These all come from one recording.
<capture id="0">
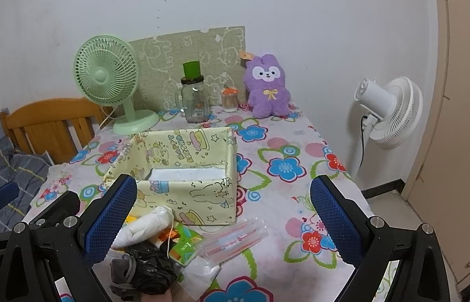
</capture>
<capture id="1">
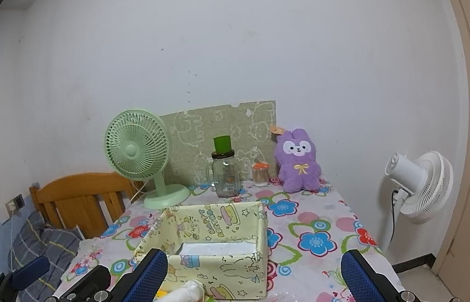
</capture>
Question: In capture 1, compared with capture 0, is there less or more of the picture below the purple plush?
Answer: Less.

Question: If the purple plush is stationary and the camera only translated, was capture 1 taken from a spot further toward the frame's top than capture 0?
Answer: Yes.

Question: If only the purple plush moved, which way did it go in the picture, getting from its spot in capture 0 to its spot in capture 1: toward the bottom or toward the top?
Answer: Toward the bottom.

